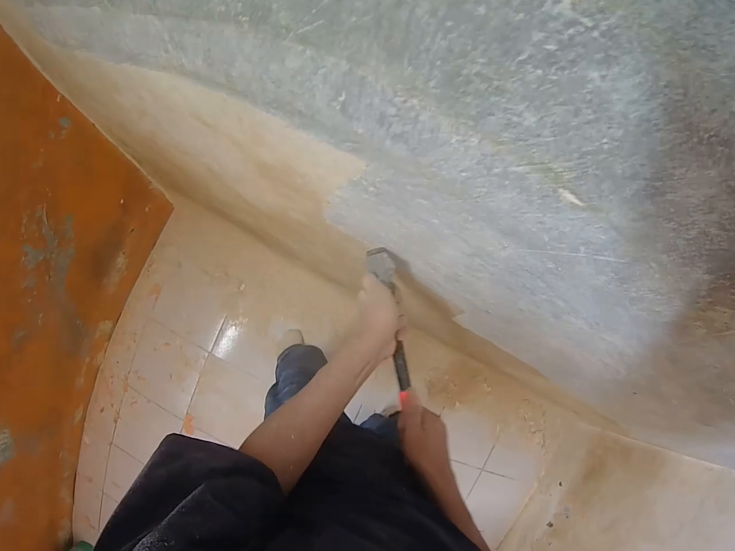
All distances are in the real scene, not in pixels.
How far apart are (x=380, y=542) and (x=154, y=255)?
1.441 metres

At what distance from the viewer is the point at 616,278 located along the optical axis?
208 mm

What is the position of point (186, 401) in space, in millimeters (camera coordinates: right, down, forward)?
(-734, 488, 1212)

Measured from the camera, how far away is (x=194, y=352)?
4.187 feet

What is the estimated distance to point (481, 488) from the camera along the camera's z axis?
1.320 m

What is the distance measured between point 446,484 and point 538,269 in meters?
0.322

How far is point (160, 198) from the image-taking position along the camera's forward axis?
3.901 ft

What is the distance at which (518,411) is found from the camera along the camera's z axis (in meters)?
1.387

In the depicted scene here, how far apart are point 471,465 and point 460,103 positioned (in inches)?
61.50

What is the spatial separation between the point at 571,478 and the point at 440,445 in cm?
133.2

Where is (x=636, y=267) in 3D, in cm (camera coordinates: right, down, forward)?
(17.4, -0.9, 18.0)

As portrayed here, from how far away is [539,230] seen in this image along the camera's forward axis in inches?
8.75

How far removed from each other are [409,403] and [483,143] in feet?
1.275

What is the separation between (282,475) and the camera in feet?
1.084

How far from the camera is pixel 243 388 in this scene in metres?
1.293

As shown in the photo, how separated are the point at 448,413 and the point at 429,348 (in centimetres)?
28.5

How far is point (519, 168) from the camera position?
17.5cm

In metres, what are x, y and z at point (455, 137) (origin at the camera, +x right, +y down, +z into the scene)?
(0.048, -0.078, 0.181)
